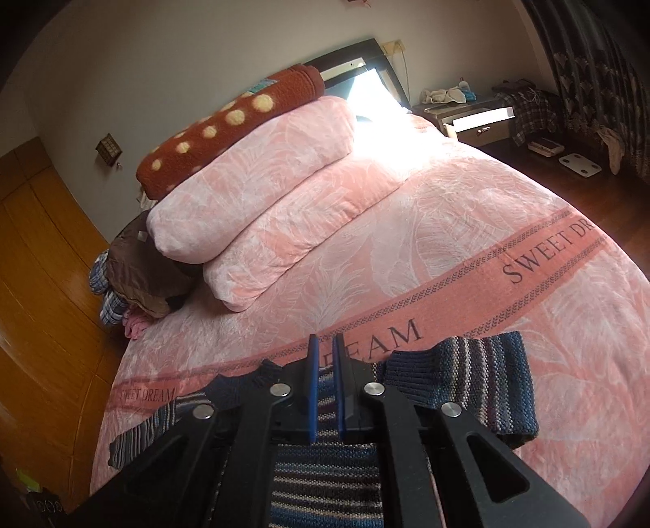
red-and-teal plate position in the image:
not found
sweater position in the image:
column 325, row 467
proximity winner the spot at column 504, row 223 vs the spot at column 479, row 292:
spot at column 479, row 292
